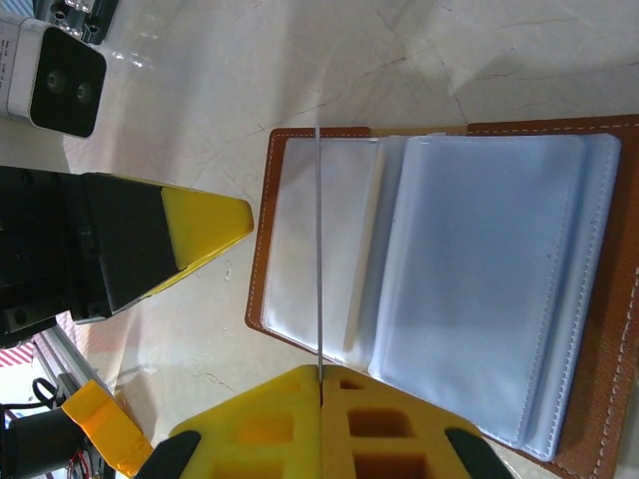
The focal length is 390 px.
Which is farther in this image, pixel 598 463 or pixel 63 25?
pixel 63 25

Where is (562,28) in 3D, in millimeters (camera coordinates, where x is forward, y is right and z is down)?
(122, 78, -67)

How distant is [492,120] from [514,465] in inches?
4.55

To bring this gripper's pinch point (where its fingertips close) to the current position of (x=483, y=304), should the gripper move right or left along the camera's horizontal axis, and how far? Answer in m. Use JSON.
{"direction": "right", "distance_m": 0.053}

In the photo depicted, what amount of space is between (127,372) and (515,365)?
13.82 inches

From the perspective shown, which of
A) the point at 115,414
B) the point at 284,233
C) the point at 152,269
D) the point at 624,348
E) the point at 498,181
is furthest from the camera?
the point at 115,414

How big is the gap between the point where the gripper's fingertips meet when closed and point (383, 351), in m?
0.064

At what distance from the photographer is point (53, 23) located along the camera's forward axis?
0.413 m

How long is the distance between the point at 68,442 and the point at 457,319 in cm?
45.7

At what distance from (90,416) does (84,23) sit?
0.408 meters

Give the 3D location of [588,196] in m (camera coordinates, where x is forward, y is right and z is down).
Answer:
(0.107, 0.076, -0.012)

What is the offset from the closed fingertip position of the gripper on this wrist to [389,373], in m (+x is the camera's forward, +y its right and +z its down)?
(0.056, 0.027, 0.016)

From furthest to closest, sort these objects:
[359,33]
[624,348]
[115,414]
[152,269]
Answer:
[115,414] → [359,33] → [152,269] → [624,348]

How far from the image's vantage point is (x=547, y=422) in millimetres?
112

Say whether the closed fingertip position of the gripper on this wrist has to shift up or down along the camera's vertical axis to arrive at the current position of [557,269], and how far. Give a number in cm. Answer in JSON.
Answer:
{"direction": "up", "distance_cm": 2.7}

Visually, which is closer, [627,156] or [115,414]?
[627,156]

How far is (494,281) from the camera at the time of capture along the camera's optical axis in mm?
124

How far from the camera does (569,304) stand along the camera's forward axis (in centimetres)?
11.0

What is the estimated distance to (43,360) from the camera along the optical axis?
1.992ft

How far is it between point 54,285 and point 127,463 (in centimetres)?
23.8

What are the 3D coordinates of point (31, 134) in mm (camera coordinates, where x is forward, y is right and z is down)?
(176, -128, -48)

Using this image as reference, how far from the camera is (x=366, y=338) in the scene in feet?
0.517

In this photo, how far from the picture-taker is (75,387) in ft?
1.572

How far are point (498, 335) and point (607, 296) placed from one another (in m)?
0.031

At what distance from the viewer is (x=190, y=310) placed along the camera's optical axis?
28.4cm

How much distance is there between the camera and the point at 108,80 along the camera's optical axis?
44.2 centimetres

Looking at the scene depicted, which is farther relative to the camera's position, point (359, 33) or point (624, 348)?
point (359, 33)
